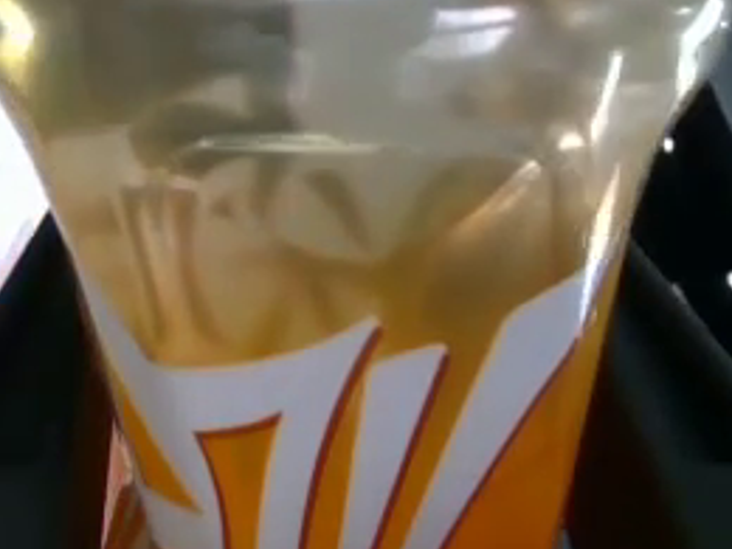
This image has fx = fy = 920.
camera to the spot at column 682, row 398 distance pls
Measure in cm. 8.9 centimetres
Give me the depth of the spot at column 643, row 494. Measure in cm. 8.3 centimetres
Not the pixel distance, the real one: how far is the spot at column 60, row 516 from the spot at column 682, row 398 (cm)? 5.7 centimetres
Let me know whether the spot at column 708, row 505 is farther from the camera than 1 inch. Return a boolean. true
